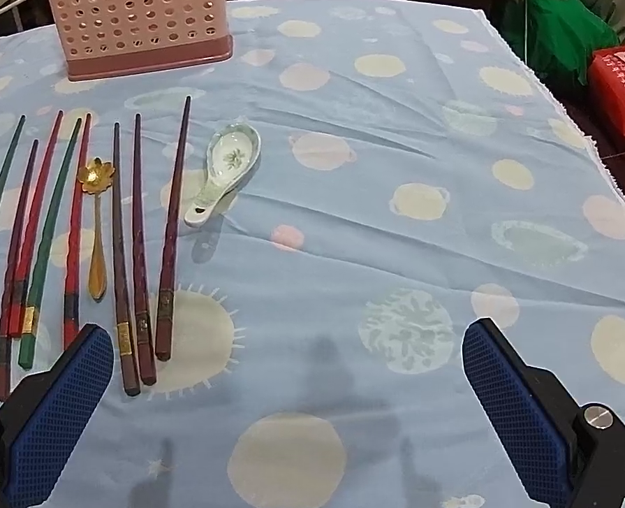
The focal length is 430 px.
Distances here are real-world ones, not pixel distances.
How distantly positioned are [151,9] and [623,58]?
1022 mm

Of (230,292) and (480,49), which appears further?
(480,49)

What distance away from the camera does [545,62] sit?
0.83 meters

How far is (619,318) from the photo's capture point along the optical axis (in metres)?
0.22

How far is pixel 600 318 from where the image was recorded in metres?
0.22

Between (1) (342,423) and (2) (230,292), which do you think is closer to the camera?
(1) (342,423)

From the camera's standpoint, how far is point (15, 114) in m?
0.35

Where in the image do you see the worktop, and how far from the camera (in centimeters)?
(427, 185), 29.2 centimeters

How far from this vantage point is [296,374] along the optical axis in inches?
8.13

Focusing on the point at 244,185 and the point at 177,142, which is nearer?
the point at 244,185

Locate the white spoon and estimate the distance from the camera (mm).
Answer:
(224, 172), 294 mm

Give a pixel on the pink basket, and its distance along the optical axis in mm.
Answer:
(141, 7), 343 mm

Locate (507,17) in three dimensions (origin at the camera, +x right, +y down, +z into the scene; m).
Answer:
(0.459, -0.527, 0.815)

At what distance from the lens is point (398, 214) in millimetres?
274

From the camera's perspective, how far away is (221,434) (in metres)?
0.18

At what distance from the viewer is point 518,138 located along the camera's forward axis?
0.33 meters

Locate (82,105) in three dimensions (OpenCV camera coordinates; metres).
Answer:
(-0.219, -0.137, 0.354)

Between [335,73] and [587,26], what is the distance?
870 mm

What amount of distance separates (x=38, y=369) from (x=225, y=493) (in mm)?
122

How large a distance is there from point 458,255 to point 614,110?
84.7 cm
